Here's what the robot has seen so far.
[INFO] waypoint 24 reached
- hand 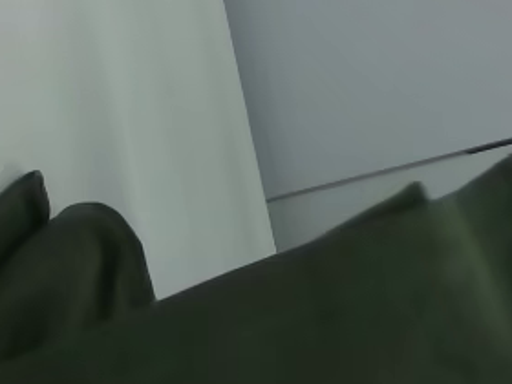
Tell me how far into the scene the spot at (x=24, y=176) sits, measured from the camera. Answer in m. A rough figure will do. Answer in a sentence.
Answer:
Relative to the camera, the spot at (x=24, y=176) sits at a depth of 0.47 metres.
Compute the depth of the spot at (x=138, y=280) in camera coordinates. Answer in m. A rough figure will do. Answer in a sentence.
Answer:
Measured from the camera, the spot at (x=138, y=280) is 0.54 metres away.
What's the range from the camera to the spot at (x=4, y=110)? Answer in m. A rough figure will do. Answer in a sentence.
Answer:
Relative to the camera, the spot at (x=4, y=110) sits at a depth of 0.48 metres.
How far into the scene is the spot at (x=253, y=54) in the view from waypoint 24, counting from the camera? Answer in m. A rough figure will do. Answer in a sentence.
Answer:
The distance from the camera to the spot at (x=253, y=54) in the view from waypoint 24 is 0.94 metres.
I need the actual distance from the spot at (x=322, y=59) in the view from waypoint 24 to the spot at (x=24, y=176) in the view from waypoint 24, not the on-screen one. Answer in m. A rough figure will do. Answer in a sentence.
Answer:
A straight line from the spot at (x=322, y=59) in the view from waypoint 24 to the spot at (x=24, y=176) in the view from waypoint 24 would be 0.49 metres long.
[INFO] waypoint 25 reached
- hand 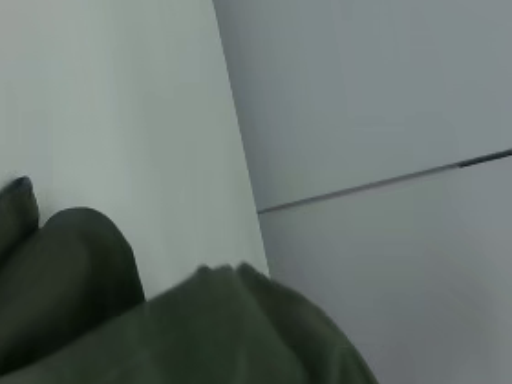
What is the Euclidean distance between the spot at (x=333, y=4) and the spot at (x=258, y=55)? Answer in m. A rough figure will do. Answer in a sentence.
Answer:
distance from the spot at (x=333, y=4) to the spot at (x=258, y=55) is roughly 0.07 metres
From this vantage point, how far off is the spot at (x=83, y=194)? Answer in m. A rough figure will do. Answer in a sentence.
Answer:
The range from the camera to the spot at (x=83, y=194) is 0.56 metres.
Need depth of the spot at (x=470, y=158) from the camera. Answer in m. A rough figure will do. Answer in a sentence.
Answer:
From the lens, the spot at (x=470, y=158) is about 0.89 metres away.
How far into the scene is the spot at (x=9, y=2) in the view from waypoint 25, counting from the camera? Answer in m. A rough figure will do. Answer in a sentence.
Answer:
The spot at (x=9, y=2) in the view from waypoint 25 lies at roughly 0.52 metres from the camera.
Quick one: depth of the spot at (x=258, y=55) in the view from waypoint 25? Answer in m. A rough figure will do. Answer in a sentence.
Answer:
The camera is separated from the spot at (x=258, y=55) in the view from waypoint 25 by 0.94 metres.
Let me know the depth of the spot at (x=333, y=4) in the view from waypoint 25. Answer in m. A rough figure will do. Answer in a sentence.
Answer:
The camera is separated from the spot at (x=333, y=4) in the view from waypoint 25 by 0.92 metres.
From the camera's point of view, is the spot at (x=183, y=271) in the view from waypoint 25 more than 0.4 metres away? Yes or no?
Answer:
yes
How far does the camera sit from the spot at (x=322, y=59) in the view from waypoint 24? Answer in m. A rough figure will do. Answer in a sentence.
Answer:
The camera sees the spot at (x=322, y=59) in the view from waypoint 24 at a depth of 0.93 metres.
